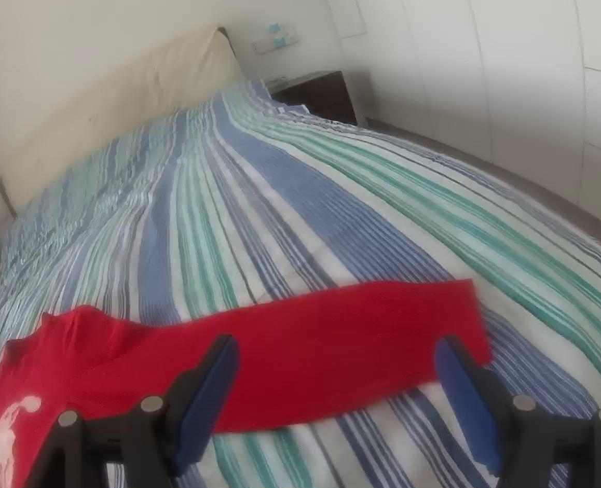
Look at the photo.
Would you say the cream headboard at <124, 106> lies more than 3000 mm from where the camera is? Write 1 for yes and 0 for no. 0
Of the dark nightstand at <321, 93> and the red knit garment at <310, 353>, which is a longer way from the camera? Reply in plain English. The dark nightstand is the farther one.
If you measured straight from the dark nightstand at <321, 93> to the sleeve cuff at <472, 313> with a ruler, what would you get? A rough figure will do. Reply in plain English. It's about 1539 mm.
